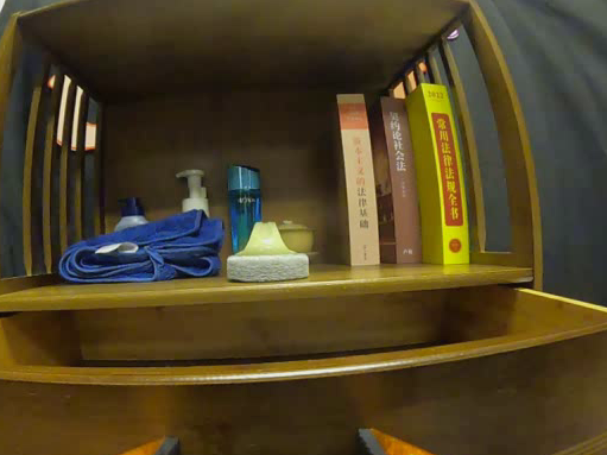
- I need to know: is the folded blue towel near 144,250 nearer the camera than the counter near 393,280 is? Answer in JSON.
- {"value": false}
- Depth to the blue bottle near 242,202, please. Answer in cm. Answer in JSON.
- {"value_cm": 63.4}
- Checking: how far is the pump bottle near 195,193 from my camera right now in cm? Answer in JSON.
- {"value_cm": 65.3}
